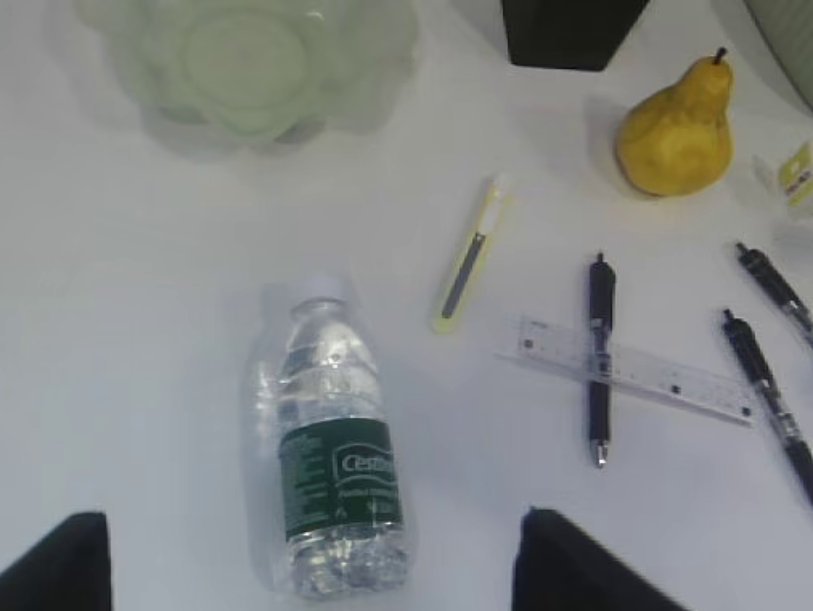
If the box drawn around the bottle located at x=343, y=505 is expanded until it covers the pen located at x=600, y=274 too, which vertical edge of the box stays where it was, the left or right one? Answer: Left
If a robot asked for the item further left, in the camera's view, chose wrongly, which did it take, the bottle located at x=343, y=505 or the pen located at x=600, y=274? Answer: The pen
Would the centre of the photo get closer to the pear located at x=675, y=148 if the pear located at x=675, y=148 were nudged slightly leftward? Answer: Yes
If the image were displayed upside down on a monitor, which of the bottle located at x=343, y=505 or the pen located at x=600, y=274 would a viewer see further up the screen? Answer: The bottle
